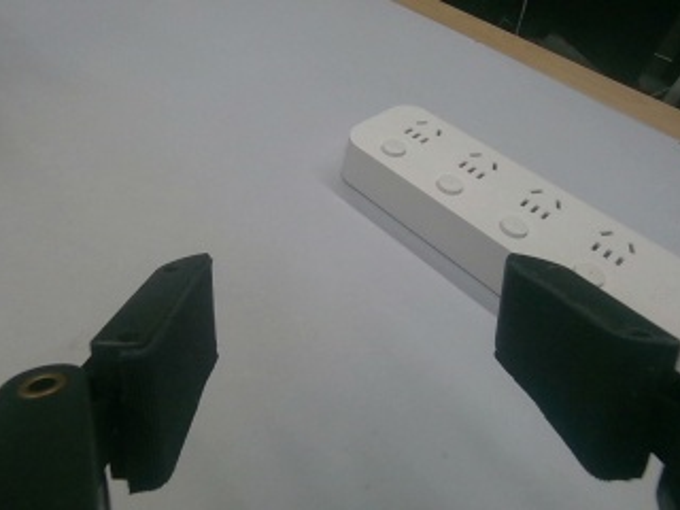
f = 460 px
Could you check which is nearer to the camera, the point at <570, 107> or the point at <9, 341>?
point at <9, 341>
How far away does the point at <419, 209> sit from the point where this was shot, in meters? Leave out the unit.
0.263
Find the distance between the point at <523, 358> and the camera. [meters] Leave out the unit.
0.093
